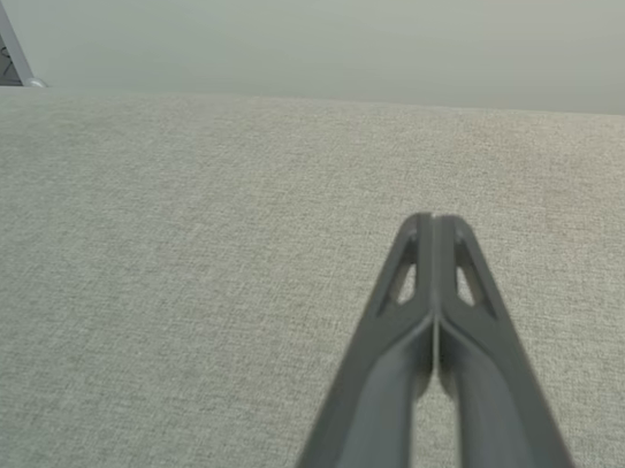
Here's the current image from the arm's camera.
pixel (x=606, y=299)-to-pixel (x=482, y=200) depth gap	71 mm
farther object (pixel (x=577, y=232) | pixel (x=493, y=453))	Pixel (x=577, y=232)
more distant of pixel (x=497, y=422) / pixel (x=435, y=146)	Pixel (x=435, y=146)
camera depth of pixel (x=143, y=309)	295 mm
